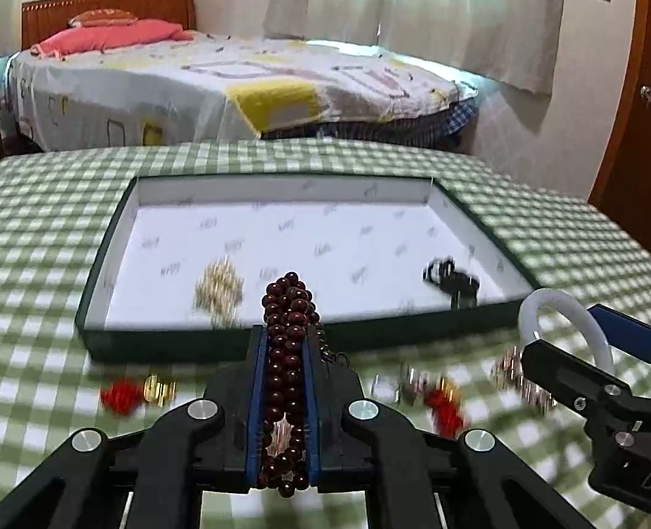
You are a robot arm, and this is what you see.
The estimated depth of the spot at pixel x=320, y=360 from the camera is 0.097 metres.
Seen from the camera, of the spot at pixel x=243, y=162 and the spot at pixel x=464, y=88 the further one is the spot at pixel x=464, y=88.
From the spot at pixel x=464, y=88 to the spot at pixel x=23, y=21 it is 2.477 metres.
